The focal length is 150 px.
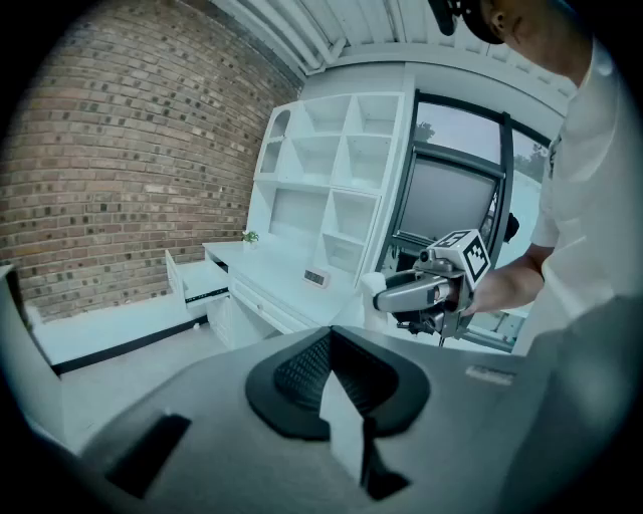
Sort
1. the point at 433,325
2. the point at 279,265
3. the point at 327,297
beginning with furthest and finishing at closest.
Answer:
1. the point at 279,265
2. the point at 327,297
3. the point at 433,325

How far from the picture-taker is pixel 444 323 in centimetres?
18.3

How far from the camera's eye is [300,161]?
1.07 metres

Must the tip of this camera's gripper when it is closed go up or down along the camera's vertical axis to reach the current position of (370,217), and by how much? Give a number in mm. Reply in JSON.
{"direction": "up", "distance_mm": 309}

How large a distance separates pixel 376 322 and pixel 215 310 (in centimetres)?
117.7

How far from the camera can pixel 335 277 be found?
2.941 ft

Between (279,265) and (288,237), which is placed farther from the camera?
(288,237)

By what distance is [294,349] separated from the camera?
0.247 ft

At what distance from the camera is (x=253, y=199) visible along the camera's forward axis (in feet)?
3.75

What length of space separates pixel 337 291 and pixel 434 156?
1.36m

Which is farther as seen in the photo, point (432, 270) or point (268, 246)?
point (268, 246)

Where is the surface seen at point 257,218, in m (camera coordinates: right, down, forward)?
(-0.586, -0.323, 1.244)

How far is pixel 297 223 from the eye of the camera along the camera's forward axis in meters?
1.27

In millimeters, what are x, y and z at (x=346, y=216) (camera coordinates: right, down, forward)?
(151, -277, 1053)

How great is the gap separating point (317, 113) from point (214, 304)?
1.64 m

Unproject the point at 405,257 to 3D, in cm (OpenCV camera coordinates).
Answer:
(67.0, 1.9, 117.6)

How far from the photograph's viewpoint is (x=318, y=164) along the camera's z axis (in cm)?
108.5

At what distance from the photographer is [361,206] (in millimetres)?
1000

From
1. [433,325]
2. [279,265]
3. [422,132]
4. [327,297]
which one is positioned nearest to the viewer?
[433,325]

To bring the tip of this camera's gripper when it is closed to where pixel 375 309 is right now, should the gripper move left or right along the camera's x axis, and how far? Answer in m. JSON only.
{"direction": "right", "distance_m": 0.060}

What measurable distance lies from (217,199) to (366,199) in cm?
108.1

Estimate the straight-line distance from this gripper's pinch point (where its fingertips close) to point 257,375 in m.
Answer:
0.07

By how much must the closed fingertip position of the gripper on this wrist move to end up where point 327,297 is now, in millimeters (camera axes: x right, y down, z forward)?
(2, 136, 551)

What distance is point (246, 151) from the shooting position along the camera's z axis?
1.04m

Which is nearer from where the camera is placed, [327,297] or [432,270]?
[432,270]

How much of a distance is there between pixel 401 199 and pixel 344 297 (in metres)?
0.97

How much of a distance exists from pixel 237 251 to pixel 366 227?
34.96 inches
